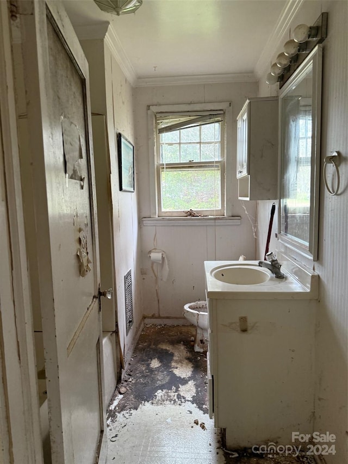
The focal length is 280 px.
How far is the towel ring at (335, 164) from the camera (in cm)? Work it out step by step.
Edges: (335, 151), (333, 196)
Physical size: about 18.7 cm
Size in the image = sqrt((335 - 333)^2 + (196 - 151)^2) = 45 px
Depth = focal length * physical size / size in the image = 280 * 18.7 / 45 = 116.4 cm
